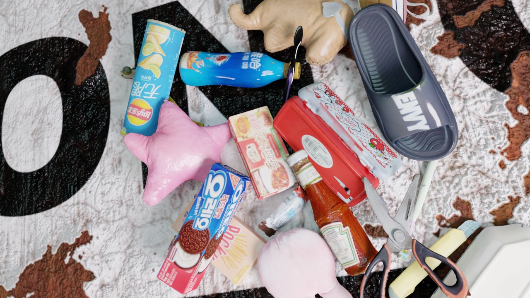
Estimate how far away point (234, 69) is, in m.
0.660
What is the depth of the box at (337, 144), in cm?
63.4
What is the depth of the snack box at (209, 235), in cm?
61.6
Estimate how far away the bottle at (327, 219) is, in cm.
59.3
